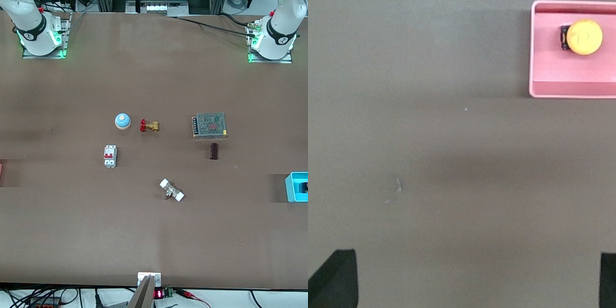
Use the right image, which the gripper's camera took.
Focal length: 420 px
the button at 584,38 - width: 4.1 cm
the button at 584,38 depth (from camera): 45.4 cm
